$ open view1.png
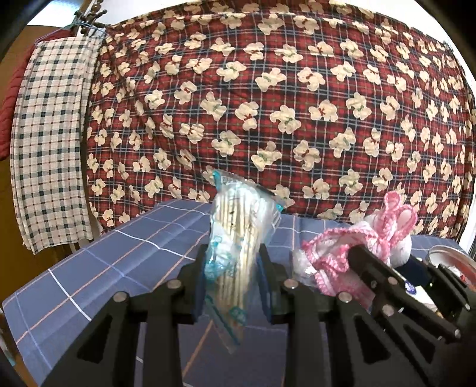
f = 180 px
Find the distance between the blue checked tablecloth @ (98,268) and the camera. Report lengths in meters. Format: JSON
{"value_m": 0.217}

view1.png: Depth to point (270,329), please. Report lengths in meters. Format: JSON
{"value_m": 0.164}

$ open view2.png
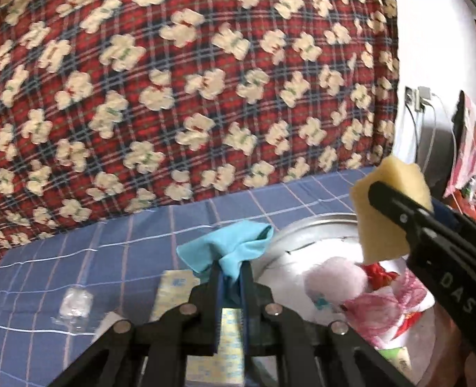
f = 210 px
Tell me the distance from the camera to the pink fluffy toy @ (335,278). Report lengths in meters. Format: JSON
{"value_m": 0.216}

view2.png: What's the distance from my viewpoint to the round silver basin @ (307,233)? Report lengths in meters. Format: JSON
{"value_m": 0.296}

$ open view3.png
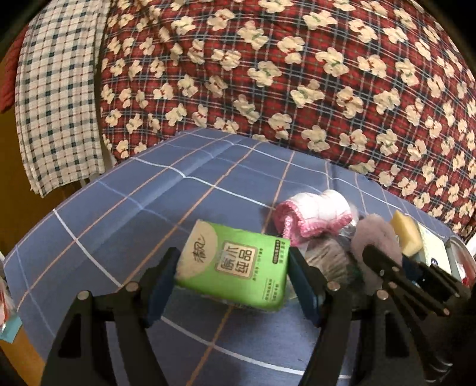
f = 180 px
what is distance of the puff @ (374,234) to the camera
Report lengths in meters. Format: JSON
{"value_m": 0.130}

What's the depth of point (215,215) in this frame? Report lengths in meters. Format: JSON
{"value_m": 0.221}

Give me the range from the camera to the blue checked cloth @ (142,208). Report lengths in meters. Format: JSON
{"value_m": 0.210}

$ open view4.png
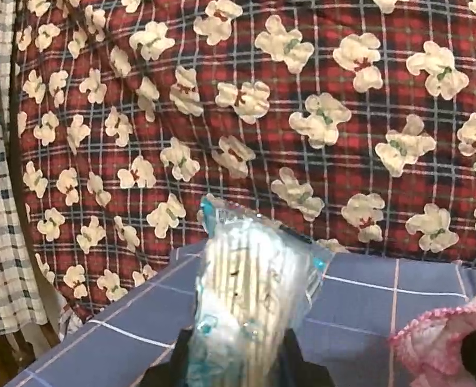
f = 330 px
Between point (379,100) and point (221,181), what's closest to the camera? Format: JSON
{"value": "point (379,100)"}

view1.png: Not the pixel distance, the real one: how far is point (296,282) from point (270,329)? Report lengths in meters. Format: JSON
{"value_m": 0.134}

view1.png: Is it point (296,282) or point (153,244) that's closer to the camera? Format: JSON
{"value": "point (296,282)"}

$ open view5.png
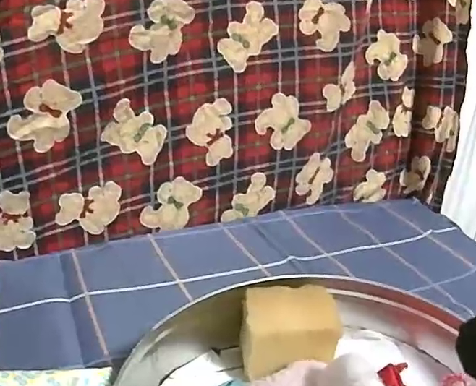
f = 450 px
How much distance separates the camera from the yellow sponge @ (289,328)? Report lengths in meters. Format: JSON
{"value_m": 0.272}

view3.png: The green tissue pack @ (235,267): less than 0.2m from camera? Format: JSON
{"value": true}

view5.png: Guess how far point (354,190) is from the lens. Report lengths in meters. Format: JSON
{"value_m": 0.650}

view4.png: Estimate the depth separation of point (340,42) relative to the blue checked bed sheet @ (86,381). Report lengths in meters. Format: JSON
{"value_m": 0.156}

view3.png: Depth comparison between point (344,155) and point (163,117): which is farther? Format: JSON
{"value": "point (163,117)"}

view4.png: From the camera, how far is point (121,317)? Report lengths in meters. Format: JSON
{"value_m": 0.294}

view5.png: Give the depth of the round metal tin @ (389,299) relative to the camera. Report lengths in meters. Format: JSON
{"value_m": 0.319}

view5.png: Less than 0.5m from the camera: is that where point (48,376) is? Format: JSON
{"value": true}

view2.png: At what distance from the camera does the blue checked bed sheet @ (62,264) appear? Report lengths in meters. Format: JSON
{"value_m": 0.293}

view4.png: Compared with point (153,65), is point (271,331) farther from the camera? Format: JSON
{"value": false}

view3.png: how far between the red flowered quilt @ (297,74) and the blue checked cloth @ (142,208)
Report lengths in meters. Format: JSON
{"value_m": 0.407}

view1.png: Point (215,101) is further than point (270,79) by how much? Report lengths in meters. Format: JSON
{"value_m": 0.056}

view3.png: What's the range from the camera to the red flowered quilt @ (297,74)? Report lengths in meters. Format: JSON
{"value_m": 0.315}

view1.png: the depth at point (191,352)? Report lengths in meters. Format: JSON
{"value_m": 0.131}

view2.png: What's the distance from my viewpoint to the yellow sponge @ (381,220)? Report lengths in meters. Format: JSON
{"value_m": 0.121}

